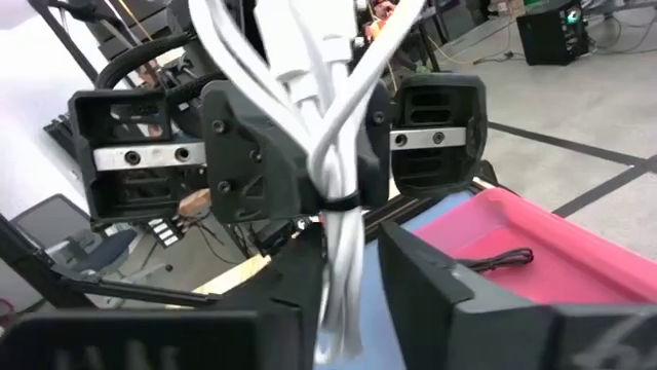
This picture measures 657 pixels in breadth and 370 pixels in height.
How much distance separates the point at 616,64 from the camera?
2.639m

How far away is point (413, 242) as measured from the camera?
8.8 centimetres

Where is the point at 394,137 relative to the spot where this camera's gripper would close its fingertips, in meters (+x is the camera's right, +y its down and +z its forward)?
(0.026, -0.042, 0.065)

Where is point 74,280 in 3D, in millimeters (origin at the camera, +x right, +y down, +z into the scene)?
(-431, 168, 567)

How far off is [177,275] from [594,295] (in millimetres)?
3098

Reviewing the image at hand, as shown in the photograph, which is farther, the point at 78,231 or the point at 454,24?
the point at 454,24

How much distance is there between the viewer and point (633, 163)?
5.439 feet

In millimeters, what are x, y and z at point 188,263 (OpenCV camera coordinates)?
(-1250, 744, 3036)

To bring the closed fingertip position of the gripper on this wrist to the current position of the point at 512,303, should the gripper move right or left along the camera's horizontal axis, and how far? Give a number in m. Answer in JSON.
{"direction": "right", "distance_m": 0.022}

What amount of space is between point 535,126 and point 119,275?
12.647ft

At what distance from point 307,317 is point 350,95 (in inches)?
2.18

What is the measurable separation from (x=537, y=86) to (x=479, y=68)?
139.7cm

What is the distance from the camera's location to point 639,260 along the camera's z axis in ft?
1.017

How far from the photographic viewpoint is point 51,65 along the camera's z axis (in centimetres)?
373.6

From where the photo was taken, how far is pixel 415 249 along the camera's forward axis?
83 mm

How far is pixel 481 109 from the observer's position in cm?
16.7

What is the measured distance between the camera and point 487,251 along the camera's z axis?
491 millimetres

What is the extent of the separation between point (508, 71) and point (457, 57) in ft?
4.063

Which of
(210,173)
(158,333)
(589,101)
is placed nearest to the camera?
(158,333)

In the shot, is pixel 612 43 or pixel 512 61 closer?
pixel 612 43

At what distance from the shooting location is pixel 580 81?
2.677 metres

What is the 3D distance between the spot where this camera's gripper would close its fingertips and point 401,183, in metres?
0.080

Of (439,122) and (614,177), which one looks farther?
(614,177)

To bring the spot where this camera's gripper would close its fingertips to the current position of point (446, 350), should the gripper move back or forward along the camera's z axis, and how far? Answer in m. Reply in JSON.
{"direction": "back", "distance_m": 0.046}

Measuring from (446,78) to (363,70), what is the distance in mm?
102

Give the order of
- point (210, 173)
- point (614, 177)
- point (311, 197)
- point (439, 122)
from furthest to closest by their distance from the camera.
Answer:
point (614, 177), point (439, 122), point (210, 173), point (311, 197)

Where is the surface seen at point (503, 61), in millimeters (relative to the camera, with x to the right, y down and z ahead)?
(2163, -1465, 4011)
